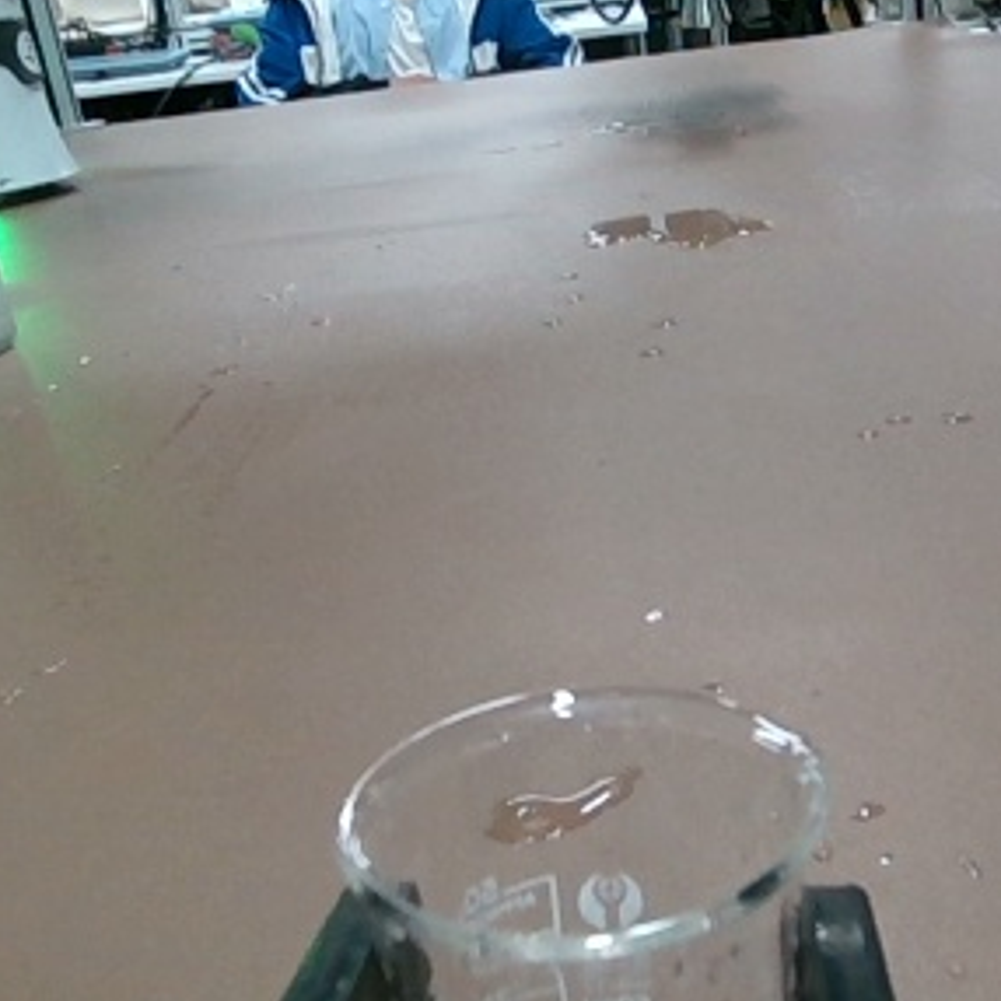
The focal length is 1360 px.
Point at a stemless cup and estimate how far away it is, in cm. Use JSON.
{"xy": [575, 866], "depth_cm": 16.4}
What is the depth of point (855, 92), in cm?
123.4
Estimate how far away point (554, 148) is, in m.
1.133
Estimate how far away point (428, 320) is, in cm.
64.8
